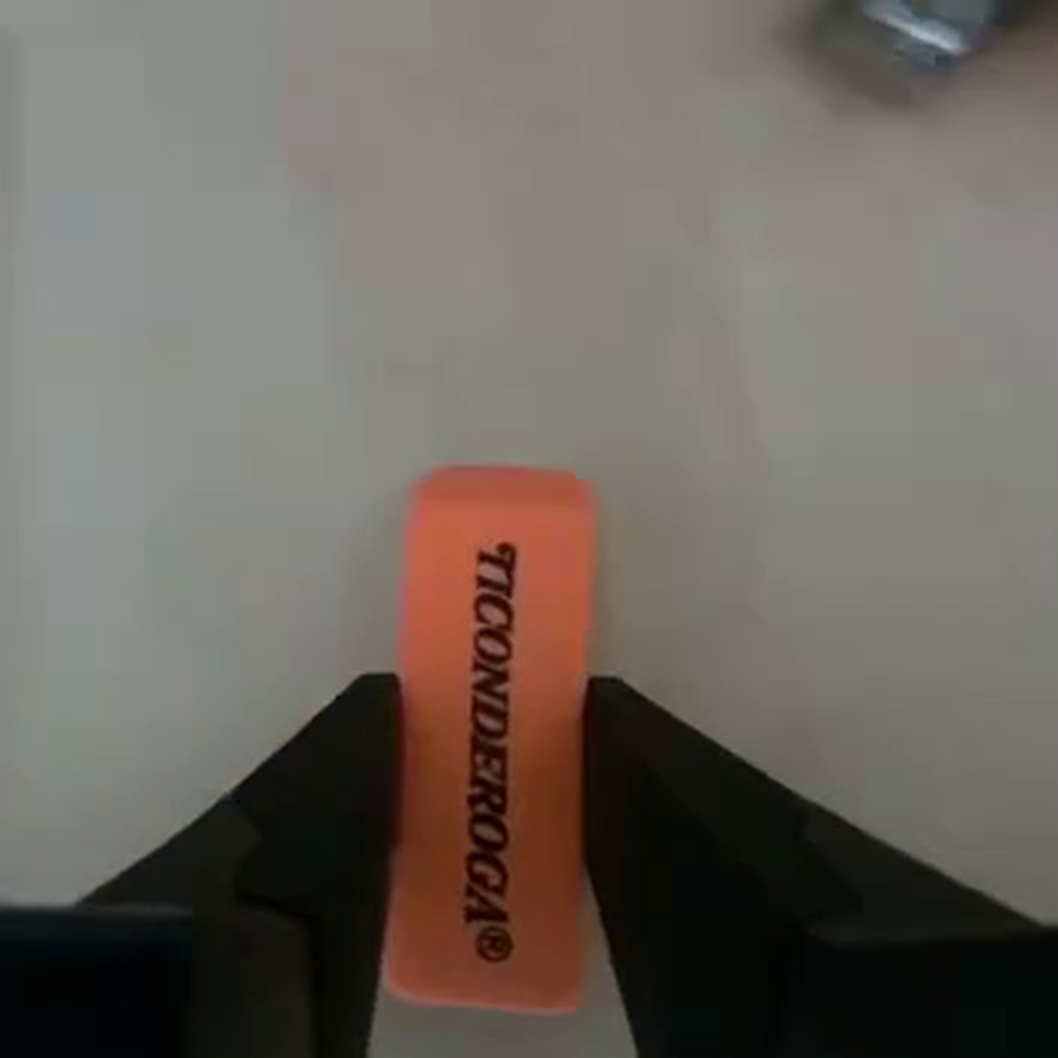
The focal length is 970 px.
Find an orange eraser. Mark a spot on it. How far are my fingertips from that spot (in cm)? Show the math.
Where the fingertips would meet: at (482, 720), depth ≈ 11.0 cm
Orange eraser: at (499, 564), depth ≈ 10.3 cm
Forward = object depth - fingertip depth = 10.3 - 11.0 = -0.7 cm
Right of the fingertips ≈ 0.1 cm
Down from the fingertips ≈ -1.8 cm
Straight-line distance = √(forward² + right² + down²) = √((-0.7)² + 0.1² + (-1.8)²) = 1.9 cm
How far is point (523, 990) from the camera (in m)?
0.098
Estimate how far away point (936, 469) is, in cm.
11.3
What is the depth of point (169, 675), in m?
0.119
